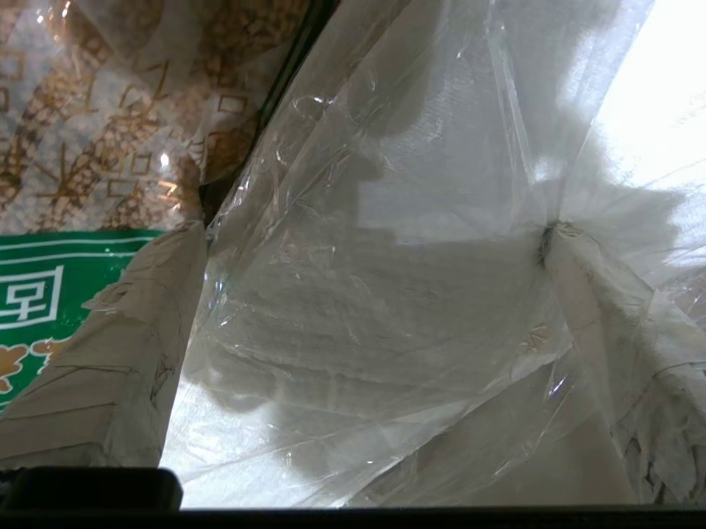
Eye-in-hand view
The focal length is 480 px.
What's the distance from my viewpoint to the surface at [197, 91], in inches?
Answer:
That's 5 inches.
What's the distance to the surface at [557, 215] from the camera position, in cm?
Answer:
Roughly 13 centimeters from the viewpoint.
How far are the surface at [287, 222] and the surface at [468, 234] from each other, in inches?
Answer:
About 2 inches apart.
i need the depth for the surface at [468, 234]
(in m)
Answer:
I'd estimate 0.13 meters.
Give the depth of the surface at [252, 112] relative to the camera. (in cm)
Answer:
It's roughly 12 centimeters from the lens.
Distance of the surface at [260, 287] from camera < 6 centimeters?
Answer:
no
